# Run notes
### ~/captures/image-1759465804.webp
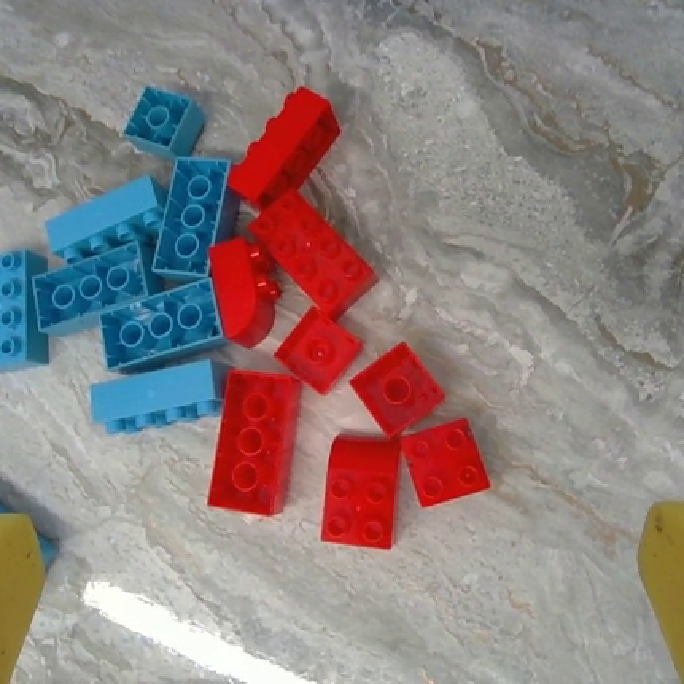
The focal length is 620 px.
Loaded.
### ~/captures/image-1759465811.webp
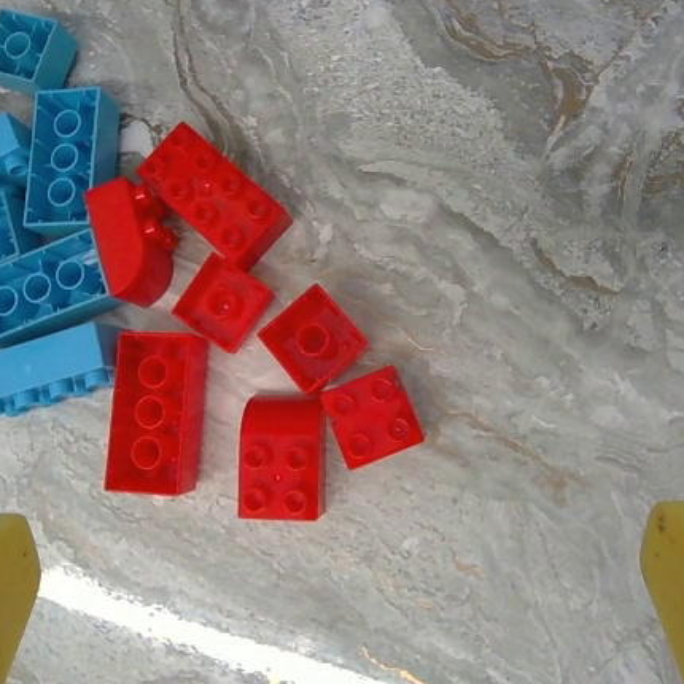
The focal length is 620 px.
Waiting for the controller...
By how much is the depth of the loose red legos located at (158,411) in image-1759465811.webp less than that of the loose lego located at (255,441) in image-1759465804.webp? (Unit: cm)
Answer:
3.9 cm.
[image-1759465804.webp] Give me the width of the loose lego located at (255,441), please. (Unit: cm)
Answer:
3.5 cm.
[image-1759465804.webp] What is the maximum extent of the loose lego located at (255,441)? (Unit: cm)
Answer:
6.4 cm.
